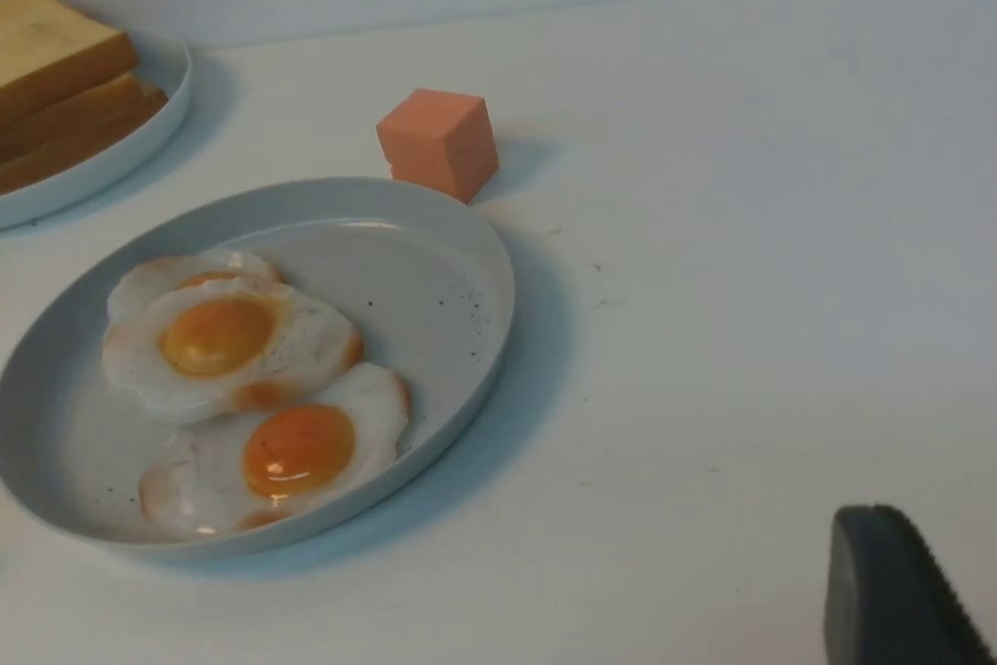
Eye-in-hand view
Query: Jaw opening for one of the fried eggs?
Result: 94 mm
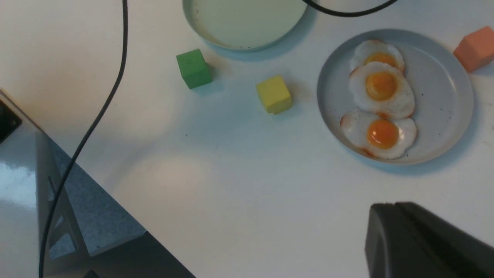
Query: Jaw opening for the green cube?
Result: 39 mm
